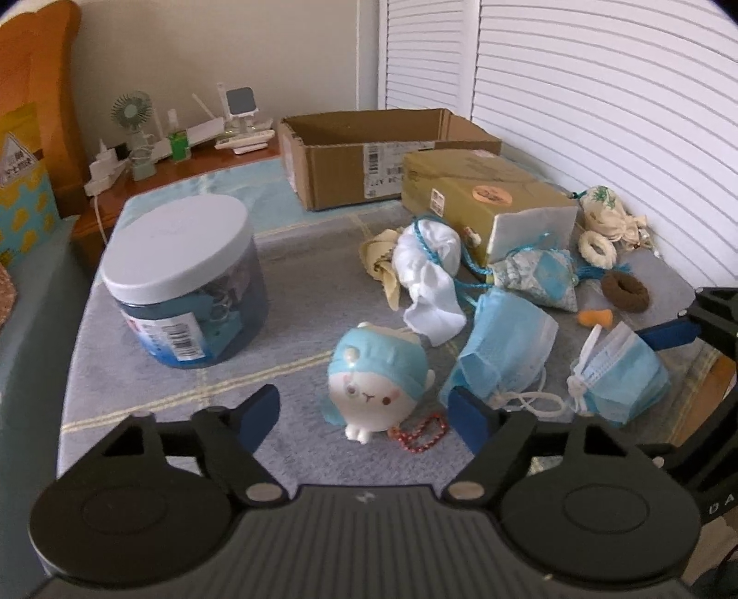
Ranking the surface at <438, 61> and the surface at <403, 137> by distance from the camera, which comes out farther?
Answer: surface at <438, 61>
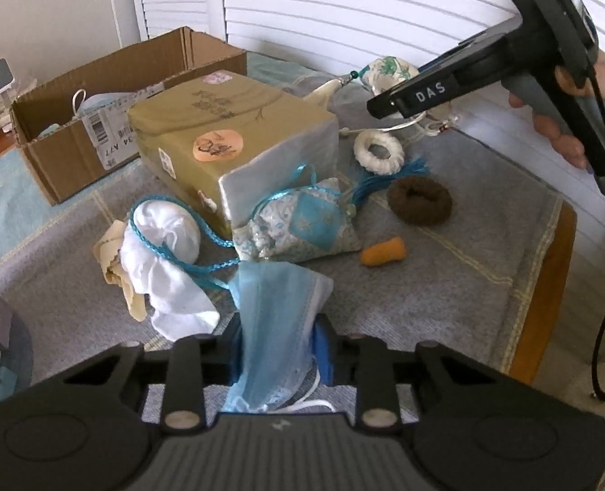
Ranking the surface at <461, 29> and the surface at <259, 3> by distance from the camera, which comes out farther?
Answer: surface at <259, 3>
